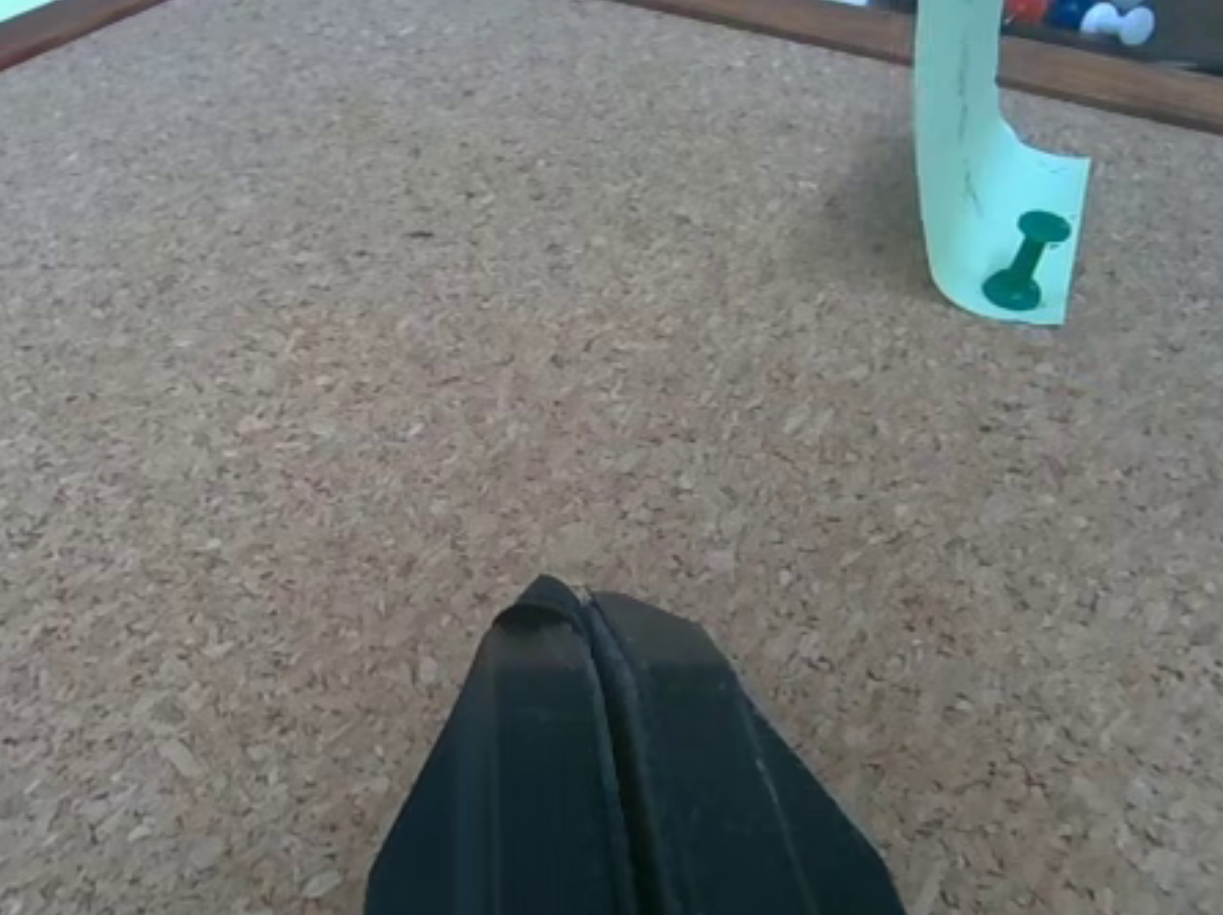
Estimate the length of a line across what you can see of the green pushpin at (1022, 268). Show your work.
Real size ~ 1.4 cm
Edge pixels: (1003, 308), (1051, 212)
Size in the image = sqrt((1051 - 1003)**2 + (308 - 212)**2) = 107 px
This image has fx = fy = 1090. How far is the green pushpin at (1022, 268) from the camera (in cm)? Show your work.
Depth = focal length * real size / size in the image = 1090 * 1.4 / 107 = 14.3 cm
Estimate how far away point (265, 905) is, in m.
0.095
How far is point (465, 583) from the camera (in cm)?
12.0
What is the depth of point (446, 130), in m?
0.198
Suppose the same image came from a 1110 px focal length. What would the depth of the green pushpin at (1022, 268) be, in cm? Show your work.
Depth = focal length * real size / size in the image = 1110 * 1.4 / 107 = 14.5 cm
